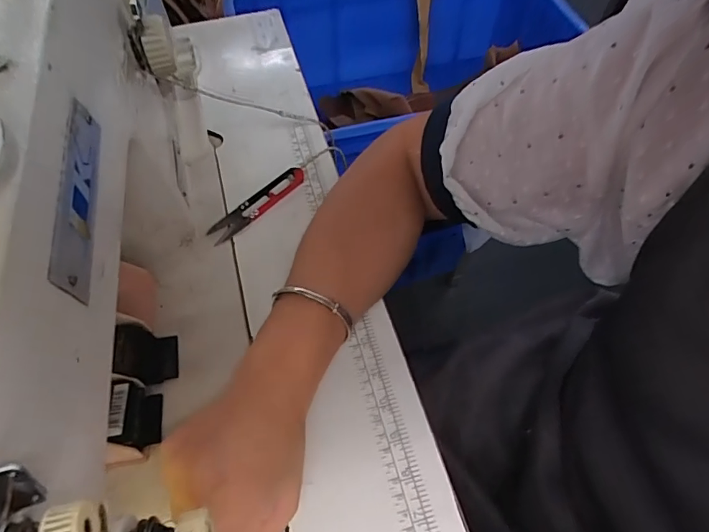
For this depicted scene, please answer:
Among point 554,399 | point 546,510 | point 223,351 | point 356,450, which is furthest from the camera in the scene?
point 554,399

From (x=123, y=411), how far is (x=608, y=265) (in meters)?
0.377

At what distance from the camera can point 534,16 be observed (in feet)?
2.565

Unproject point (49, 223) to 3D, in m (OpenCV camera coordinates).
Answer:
(-0.119, -0.017, 0.184)

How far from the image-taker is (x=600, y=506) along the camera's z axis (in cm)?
37.6

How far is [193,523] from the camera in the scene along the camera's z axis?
192mm

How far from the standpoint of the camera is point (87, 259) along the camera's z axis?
20.1 cm

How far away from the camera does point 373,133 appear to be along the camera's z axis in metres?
0.595

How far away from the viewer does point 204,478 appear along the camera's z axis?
252 mm

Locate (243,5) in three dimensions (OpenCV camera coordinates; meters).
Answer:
(-0.184, -0.433, 0.783)

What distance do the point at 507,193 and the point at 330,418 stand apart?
205 millimetres

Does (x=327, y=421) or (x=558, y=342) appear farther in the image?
(x=558, y=342)

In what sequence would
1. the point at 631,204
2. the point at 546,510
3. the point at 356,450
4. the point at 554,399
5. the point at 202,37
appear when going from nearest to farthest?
the point at 631,204 < the point at 356,450 < the point at 546,510 < the point at 554,399 < the point at 202,37

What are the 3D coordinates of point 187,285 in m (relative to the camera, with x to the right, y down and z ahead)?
(-0.142, 0.016, 0.401)

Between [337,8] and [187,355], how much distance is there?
26.96 inches

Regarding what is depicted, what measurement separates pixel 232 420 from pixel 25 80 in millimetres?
195

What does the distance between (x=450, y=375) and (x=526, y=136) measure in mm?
299

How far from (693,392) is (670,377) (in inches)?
0.81

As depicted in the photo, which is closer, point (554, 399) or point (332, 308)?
point (332, 308)

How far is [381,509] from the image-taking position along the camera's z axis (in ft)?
1.015

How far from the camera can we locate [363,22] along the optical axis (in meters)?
0.846

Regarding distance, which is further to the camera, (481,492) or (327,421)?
(481,492)

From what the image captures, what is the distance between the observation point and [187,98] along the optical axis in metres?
0.409
